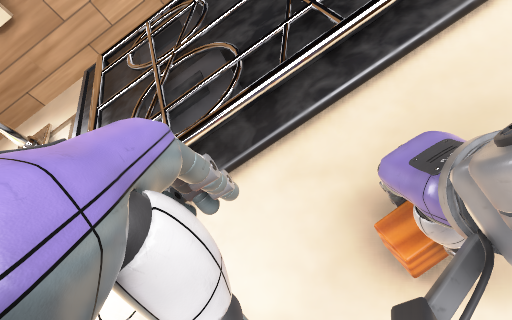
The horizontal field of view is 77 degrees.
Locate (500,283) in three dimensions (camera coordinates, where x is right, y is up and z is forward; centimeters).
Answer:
(21.8, -11.0, 28.9)

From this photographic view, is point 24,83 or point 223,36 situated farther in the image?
point 24,83

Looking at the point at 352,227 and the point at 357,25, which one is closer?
the point at 352,227

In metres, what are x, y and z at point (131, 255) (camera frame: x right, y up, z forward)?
(-0.032, -0.024, 0.083)

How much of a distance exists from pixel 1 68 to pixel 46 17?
0.333 m

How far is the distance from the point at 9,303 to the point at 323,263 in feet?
1.188

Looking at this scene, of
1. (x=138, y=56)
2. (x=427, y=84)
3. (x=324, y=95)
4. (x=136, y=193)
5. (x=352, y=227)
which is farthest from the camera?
(x=138, y=56)

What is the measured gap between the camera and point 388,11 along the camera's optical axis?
54.2cm

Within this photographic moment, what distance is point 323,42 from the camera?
1.679 ft

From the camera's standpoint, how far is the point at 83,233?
0.209ft

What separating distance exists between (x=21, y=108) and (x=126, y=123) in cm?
190.9

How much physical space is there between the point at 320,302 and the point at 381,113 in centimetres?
26.9

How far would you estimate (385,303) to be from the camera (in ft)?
1.061

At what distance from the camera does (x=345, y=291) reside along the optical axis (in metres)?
0.348

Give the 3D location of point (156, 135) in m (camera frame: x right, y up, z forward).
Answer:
(-0.036, 0.009, 0.118)

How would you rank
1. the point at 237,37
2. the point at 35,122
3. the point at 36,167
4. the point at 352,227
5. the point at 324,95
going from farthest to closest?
the point at 35,122
the point at 237,37
the point at 324,95
the point at 352,227
the point at 36,167

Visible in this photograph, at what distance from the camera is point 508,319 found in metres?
0.273

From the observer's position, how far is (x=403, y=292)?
12.65 inches

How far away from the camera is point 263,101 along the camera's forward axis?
1.867 ft

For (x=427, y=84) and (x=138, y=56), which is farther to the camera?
(x=138, y=56)

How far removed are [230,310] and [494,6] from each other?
57.8 centimetres

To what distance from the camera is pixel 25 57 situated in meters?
1.494

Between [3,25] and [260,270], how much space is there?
1.636m
